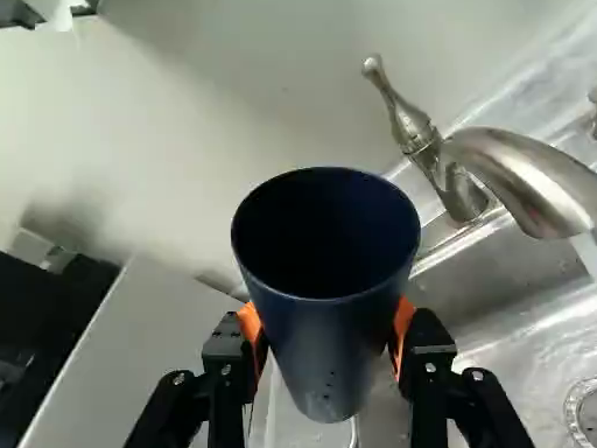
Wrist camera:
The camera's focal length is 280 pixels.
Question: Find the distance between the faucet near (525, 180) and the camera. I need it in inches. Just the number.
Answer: 6.5

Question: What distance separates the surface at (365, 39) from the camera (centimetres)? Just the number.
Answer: 37.5

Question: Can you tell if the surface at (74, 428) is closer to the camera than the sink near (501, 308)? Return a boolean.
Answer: true

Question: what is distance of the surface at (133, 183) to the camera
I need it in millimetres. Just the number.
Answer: 522

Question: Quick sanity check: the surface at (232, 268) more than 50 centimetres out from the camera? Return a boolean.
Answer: true

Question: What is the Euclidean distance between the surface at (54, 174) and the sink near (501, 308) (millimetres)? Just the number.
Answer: 803

